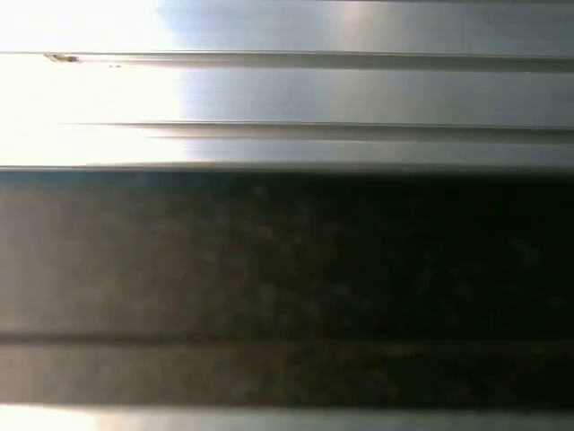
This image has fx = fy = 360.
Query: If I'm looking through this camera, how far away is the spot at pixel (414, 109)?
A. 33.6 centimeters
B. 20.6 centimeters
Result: B.
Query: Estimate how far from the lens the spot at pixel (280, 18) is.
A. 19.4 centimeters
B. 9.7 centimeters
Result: A.
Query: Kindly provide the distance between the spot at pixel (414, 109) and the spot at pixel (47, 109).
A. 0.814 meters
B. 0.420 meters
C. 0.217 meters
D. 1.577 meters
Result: C.
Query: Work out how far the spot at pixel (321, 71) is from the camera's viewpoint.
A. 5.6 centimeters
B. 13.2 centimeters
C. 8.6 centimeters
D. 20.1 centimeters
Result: D.
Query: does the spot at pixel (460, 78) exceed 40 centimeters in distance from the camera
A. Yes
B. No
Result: B.
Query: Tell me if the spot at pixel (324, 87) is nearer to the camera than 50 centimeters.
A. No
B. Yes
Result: B.
